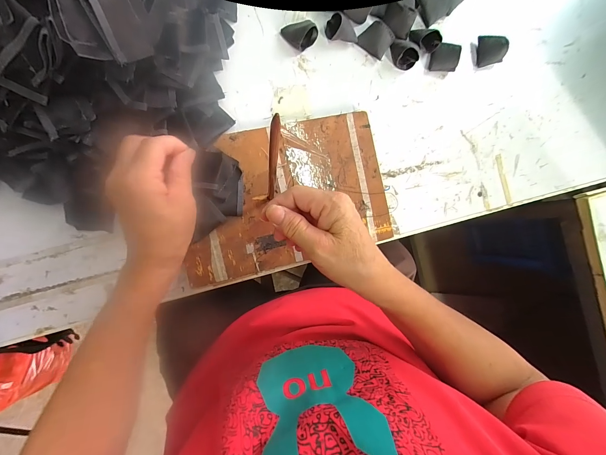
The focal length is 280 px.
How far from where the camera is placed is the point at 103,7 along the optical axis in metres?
0.223

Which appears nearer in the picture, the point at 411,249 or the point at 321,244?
the point at 321,244

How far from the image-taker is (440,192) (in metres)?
0.405

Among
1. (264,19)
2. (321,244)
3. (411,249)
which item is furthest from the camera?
(411,249)

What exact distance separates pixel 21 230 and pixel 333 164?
0.379 meters

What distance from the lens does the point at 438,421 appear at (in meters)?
0.191

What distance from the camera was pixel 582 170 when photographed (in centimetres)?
42.4

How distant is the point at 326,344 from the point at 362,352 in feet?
0.117

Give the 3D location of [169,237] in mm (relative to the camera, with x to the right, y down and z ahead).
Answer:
(-108, 8, 225)

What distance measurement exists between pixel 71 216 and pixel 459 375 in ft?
1.454

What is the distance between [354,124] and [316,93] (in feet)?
0.220

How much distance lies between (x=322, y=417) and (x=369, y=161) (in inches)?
11.65

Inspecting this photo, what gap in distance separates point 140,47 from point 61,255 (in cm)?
25.1

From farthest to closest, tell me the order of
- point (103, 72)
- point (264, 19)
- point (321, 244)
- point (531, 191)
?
point (531, 191) > point (264, 19) > point (103, 72) > point (321, 244)

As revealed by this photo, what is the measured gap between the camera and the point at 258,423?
0.212 meters

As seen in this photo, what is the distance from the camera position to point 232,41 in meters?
0.362

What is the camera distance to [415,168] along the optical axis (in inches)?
15.70

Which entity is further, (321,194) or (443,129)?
(443,129)

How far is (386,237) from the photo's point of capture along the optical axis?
0.379 meters

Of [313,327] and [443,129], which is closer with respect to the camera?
[313,327]

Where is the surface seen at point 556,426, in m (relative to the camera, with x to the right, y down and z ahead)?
(0.177, 0.139, 0.195)

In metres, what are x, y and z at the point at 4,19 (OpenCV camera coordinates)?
(-0.236, -0.164, 0.221)

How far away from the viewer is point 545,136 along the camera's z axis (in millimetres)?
428
